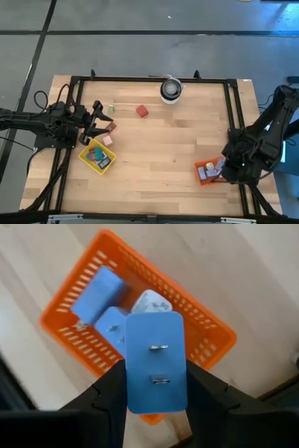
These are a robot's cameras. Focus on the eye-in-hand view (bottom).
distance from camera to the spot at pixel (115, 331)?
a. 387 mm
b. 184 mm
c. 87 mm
b
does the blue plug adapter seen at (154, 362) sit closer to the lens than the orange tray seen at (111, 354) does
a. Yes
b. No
a
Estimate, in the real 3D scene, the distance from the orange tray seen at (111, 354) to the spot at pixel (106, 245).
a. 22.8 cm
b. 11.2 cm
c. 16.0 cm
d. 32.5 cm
b
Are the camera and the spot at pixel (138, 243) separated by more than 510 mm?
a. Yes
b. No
b
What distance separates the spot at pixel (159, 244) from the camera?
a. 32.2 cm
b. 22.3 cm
b
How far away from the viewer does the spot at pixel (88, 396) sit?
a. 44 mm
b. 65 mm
b
